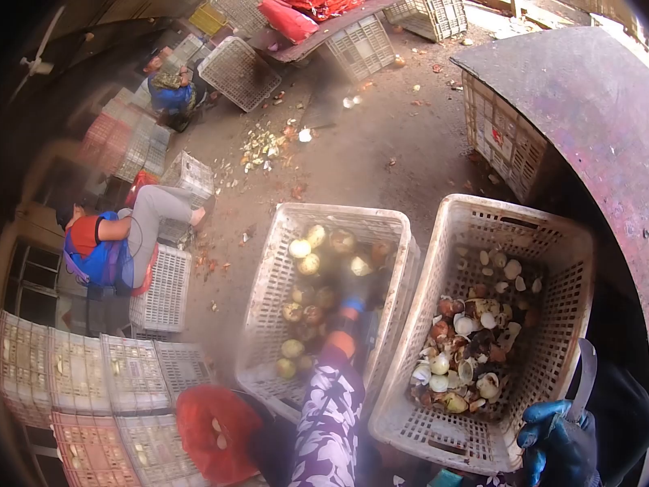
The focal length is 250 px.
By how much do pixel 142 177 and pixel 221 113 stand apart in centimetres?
85.8

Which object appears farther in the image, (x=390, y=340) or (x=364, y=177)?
(x=364, y=177)

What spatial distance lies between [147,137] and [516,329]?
3.357 m

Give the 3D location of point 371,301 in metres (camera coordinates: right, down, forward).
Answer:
(0.095, 0.117, 0.491)

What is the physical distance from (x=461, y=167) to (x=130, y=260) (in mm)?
1522

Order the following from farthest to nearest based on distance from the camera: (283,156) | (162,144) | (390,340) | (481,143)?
(162,144)
(283,156)
(481,143)
(390,340)

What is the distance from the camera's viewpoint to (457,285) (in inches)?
24.57

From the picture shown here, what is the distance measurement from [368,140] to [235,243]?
2.533 feet

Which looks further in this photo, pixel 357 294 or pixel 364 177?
pixel 364 177

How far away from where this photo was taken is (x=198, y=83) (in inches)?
66.82

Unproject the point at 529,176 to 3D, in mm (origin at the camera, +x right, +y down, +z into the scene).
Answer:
(490, -171, 439)

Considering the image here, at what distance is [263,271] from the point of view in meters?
0.637

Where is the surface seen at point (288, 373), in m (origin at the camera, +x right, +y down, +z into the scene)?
(-0.118, 0.404, 0.701)

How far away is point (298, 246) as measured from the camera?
2.255ft

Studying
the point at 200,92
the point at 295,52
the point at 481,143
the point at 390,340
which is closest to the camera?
the point at 390,340

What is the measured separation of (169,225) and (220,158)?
56.2 cm

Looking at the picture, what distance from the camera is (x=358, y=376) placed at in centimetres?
39.1

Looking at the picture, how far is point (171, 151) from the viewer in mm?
2285

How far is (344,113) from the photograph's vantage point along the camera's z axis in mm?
1032

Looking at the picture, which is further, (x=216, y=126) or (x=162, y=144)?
(x=162, y=144)

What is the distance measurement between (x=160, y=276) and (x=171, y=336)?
39.8 centimetres

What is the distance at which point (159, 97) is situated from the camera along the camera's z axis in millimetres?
1542

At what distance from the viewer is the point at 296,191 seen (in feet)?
3.501
